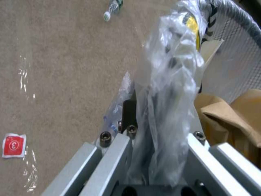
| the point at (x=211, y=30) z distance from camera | 5 in |
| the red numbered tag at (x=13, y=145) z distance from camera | 14 in |
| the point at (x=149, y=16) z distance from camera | 35 in |
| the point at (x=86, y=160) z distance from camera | 3 in |
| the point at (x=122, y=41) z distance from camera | 27 in |
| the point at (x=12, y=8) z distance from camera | 20 in |
